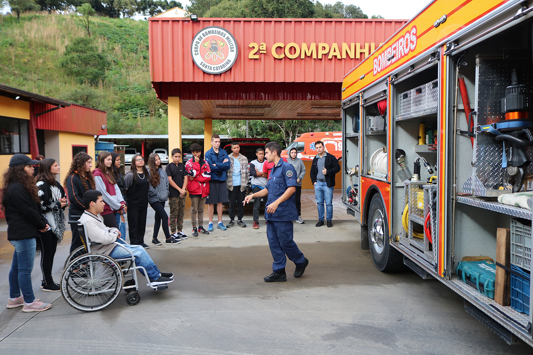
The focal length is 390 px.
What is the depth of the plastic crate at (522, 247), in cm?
272.5
